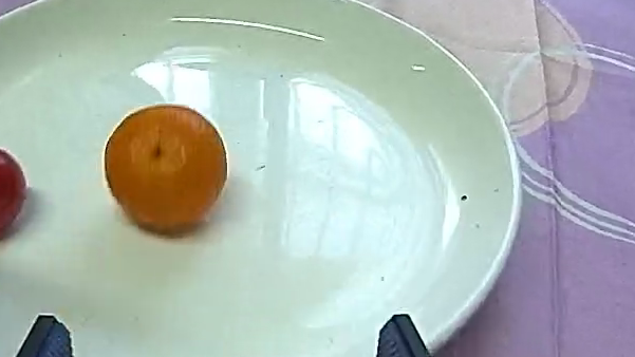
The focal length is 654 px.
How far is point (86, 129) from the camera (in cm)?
28.8
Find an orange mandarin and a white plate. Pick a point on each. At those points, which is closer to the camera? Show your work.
Orange mandarin: at (166, 166), depth ~ 22.7 cm
White plate: at (393, 122), depth ~ 28.6 cm
Comparison: 22.7 < 28.6
Answer: orange mandarin
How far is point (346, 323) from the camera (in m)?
0.21
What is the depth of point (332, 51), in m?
0.32
